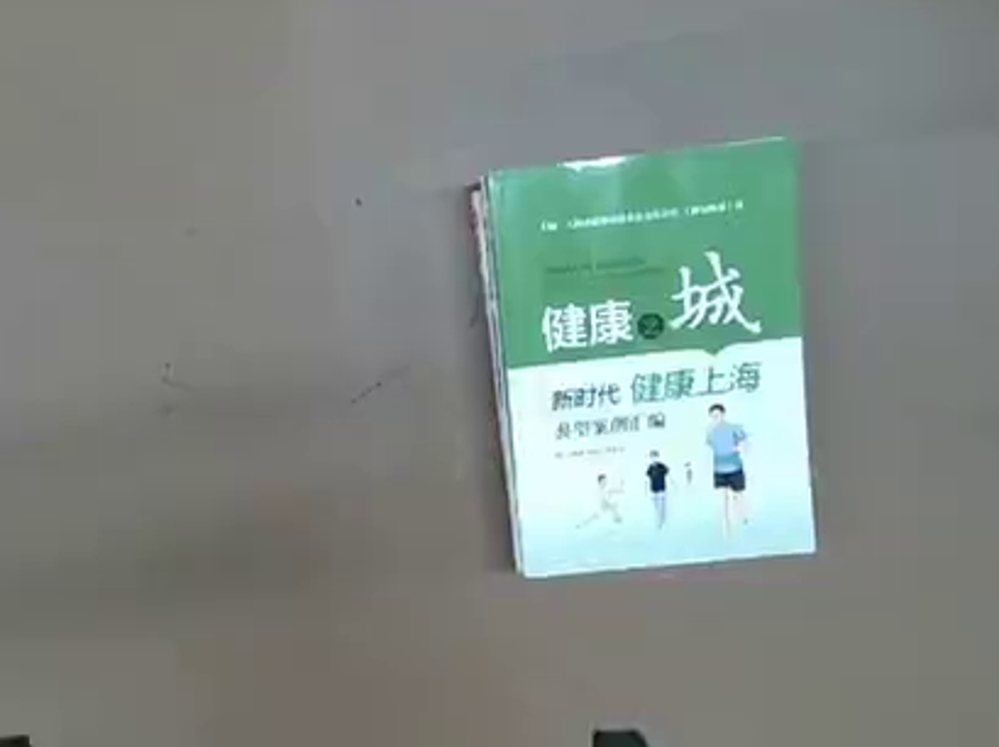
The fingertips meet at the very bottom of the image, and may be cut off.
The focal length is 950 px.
Figure out the distance from the fingertips to the book at <641, 274>. Use inches. Digits only. 17.1
